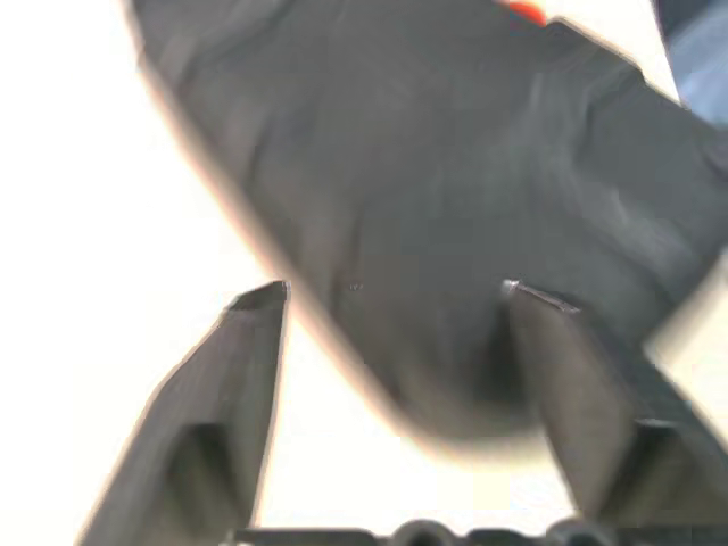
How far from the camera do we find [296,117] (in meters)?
0.139

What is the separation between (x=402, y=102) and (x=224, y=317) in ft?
0.297

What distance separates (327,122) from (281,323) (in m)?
0.074

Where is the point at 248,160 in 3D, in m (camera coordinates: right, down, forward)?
(-0.035, -0.035, 0.138)

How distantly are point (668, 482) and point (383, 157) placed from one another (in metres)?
0.097

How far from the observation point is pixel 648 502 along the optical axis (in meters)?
0.066

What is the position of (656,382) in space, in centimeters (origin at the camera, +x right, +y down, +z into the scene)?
(4.3, 1.6, 6.6)

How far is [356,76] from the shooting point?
5.76 inches

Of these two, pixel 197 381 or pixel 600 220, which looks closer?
pixel 197 381

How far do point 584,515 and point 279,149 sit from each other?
0.382 ft

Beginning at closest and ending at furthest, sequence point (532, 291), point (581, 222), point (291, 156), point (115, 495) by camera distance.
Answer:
point (115, 495), point (532, 291), point (581, 222), point (291, 156)

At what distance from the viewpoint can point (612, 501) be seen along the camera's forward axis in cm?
6.9

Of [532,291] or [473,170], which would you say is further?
[473,170]

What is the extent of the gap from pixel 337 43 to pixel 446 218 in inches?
3.30

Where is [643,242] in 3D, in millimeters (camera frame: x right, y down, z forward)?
(69, -8, 111)

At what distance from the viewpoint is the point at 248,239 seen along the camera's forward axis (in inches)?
6.38

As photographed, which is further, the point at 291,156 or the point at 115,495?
the point at 291,156

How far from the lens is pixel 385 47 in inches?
6.04

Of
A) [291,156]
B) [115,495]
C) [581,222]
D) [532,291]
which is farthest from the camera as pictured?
[291,156]

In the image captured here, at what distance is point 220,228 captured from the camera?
16.6 centimetres

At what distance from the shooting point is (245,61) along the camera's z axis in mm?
156

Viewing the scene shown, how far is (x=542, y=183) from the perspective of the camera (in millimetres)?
119

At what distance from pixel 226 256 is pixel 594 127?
12.5cm
